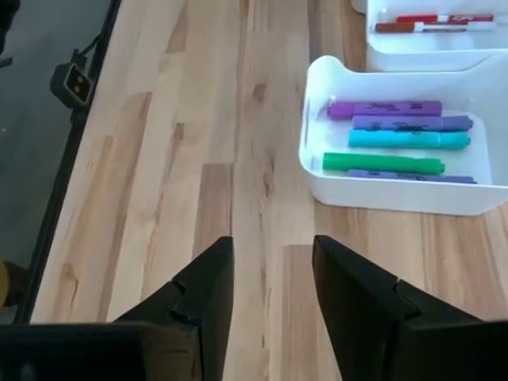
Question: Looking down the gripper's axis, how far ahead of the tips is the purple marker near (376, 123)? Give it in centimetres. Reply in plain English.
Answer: The approach-axis offset between the TCP and the purple marker near (376, 123) is 28 centimetres.

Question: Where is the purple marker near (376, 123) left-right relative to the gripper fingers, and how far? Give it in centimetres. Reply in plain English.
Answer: In the left-right direction, the purple marker near (376, 123) is displaced from the claw by 13 centimetres right.

